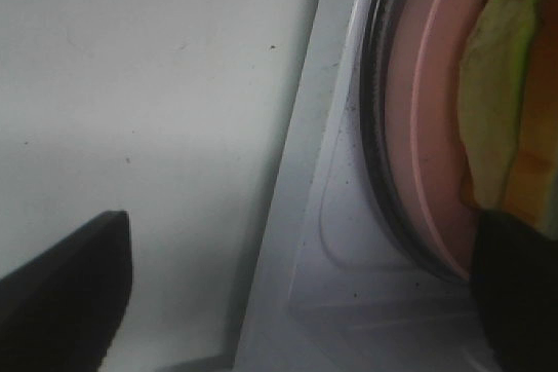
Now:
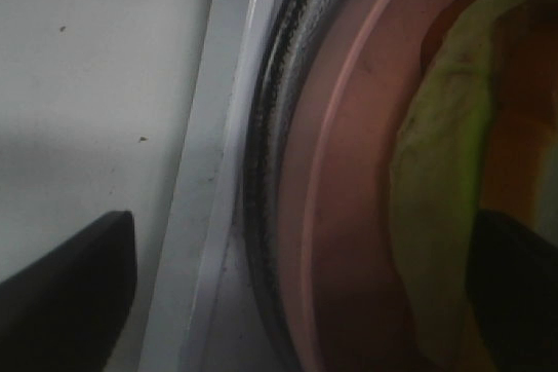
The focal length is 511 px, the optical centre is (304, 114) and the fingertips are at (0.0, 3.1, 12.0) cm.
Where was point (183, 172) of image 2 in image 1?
[307, 67]
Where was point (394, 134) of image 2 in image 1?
[464, 40]
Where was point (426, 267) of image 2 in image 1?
[482, 139]
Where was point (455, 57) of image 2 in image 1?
out of view
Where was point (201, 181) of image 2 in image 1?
[325, 67]
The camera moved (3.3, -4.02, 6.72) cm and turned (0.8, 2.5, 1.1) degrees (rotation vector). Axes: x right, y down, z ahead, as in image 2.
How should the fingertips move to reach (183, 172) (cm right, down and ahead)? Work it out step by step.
Same point in image 1: (307, 67)
Lens distortion: small
Without the rotation = (307, 67) rotated by (-0.8, -2.5, -1.1) degrees = (284, 74)
Disparity in x = 284 - 183 = 101 px
Pixels from centre = 284 - 304 = -20 px
Depth = (focal length * move right - pixels from centre * move ahead) / disparity = (511 * 3.3 - (-20) * 6.72) / 101 = (1686.3 - (-134.4)) / 101 = 1820.7 / 101 = 18.0 cm
Right of the camera = (x - centre x) * depth / focal length = (183 - 304) * 18.0 / 511 = -4.3 cm
Down from the camera = (y - centre y) * depth / focal length = (172 - 114) * 18.0 / 511 = 2.0 cm
From the fingertips = (right, down, depth) - fingertips = (-4.3, 2.0, 18.0) - (0.0, 3.1, 12.0) = (-4.3, -1.1, 6.0) cm
If I closed now, would that point be between the fingertips? no
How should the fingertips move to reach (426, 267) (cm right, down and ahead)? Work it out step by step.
Same point in image 1: (482, 139)
Lens distortion: small
Without the rotation = (482, 139) rotated by (-0.8, -2.5, -1.1) degrees = (458, 143)
Disparity in y = 143 - 267 = -124 px
Pixels from centre = 143 - 114 = 29 px
Depth = (focal length * move down - pixels from centre * move ahead) / disparity = (511 * (-4.02) - 29 * 6.72) / (-124) = (-2054.22 - 194.88) / (-124) = -2249.1 / (-124) = 18.1 cm
Right of the camera = (x - centre x) * depth / focal length = (426 - 304) * 18.1 / 511 = 4.3 cm
Down from the camera = (y - centre y) * depth / focal length = (267 - 114) * 18.1 / 511 = 5.4 cm
From the fingertips = (right, down, depth) - fingertips = (4.3, 5.4, 18.1) - (0.0, 3.1, 12.0) = (4.3, 2.3, 6.1) cm
If I closed now, would that point be between the fingertips? no
